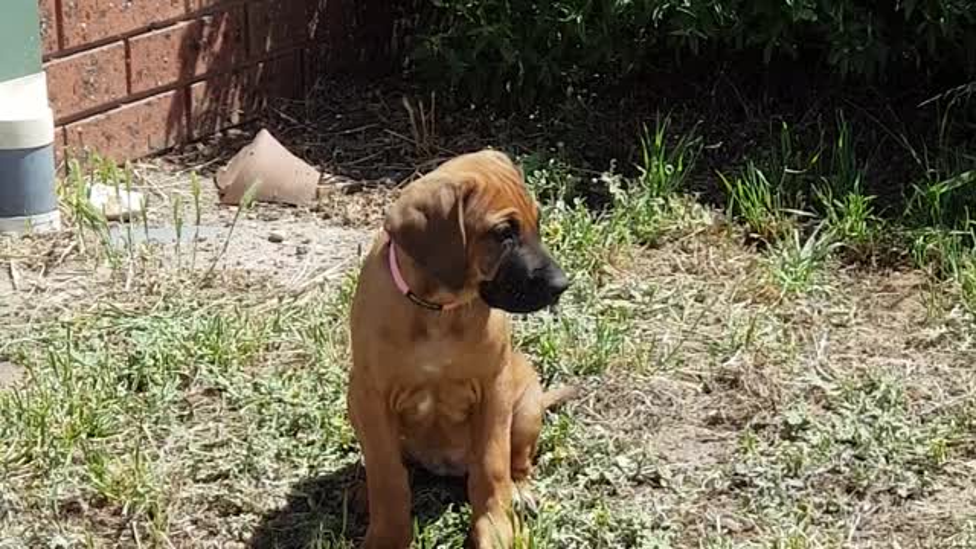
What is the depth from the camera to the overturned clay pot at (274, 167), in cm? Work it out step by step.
Edges: (215, 175), (321, 175)
Physical span across the view ~ 35.8 cm
Apparent span = 321 - 215 = 106 px
Focal length ~ 1740 px
Distance = focal length * physical span / apparent span = 1740 * 35.8 / 106 = 587.7 cm
